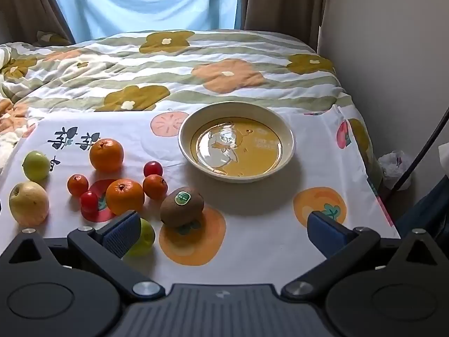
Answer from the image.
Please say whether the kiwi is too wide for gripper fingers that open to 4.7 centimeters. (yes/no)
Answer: Yes.
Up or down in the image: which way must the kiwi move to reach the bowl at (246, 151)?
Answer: Up.
